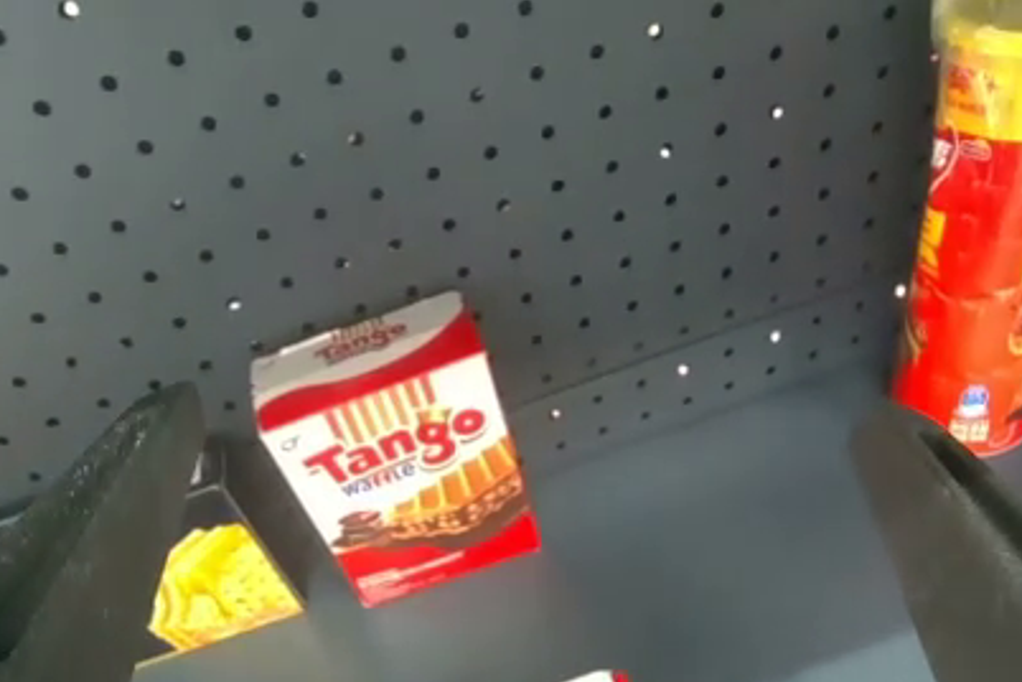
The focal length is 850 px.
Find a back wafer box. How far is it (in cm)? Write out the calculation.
Position in the image: (397, 454)
Opposite edges: (292, 489), (503, 415)
Span in the image = √((503 - 292)² + (489 - 415)²) = 224 px
True span ≈ 9.7 cm
Depth = focal length × true span / span in the image = 850 × 9.7 / 224 = 36.8 cm
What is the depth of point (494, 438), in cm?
37.7
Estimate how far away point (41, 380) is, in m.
0.361
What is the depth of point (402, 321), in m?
0.368
